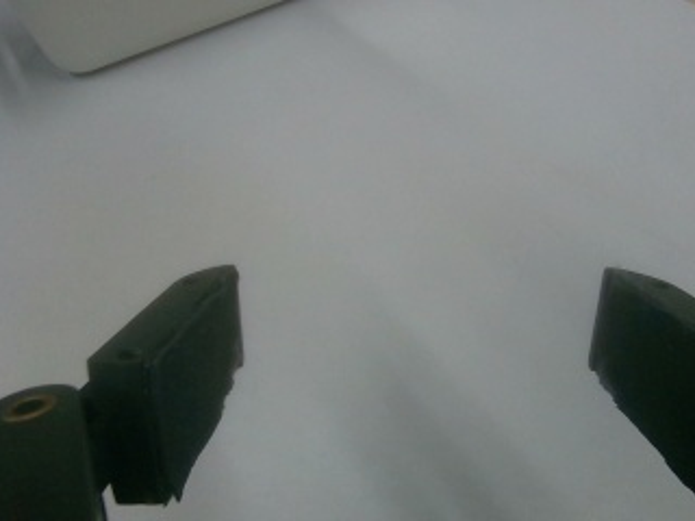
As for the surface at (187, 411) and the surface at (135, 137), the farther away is the surface at (135, 137).
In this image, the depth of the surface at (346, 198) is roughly 0.229 meters.
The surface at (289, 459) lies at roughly 0.162 meters from the camera.
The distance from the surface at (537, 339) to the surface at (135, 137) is 0.233 meters.
